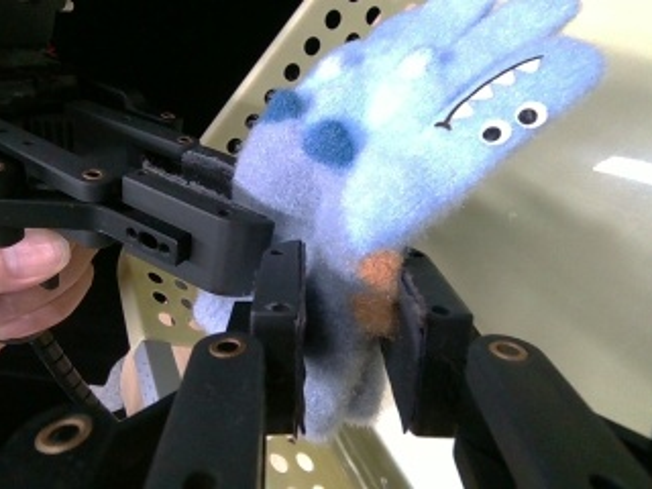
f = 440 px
Query: Find the distance between pixel x=430, y=280 and the camera.
a: 211 mm b: 86 mm c: 134 mm
Result: b
Query: Taking 60 mm as the threshold, is pixel x=182, y=219 beyond it from the camera?
a: Yes b: No
Result: a
Query: Let me know the depth of pixel x=159, y=322.
a: 199 mm b: 479 mm c: 309 mm d: 742 mm
Result: a
Query: what is distance of pixel x=496, y=149 to the camera
a: 51 mm b: 77 mm c: 35 mm
Result: b
Query: So which is further, pixel x=102, y=117 or pixel x=106, y=178?
a: pixel x=102, y=117 b: pixel x=106, y=178
Result: a
Query: What's the z-distance of pixel x=141, y=127 from the camera?
a: 144 mm b: 333 mm c: 506 mm d: 219 mm
Result: a
Query: What's the length of the vector from pixel x=159, y=322 to pixel x=430, y=280?
a: 152 mm b: 256 mm c: 90 mm d: 430 mm
Result: a
Query: how far between pixel x=496, y=149 and pixel x=106, y=178
a: 562 mm b: 166 mm c: 90 mm d: 306 mm
Result: c
